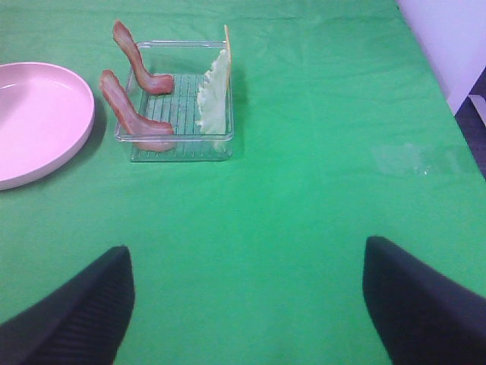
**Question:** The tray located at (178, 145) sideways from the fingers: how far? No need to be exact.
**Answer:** Left: 3 inches.

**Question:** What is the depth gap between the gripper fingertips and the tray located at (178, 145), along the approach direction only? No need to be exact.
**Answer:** 13 inches.

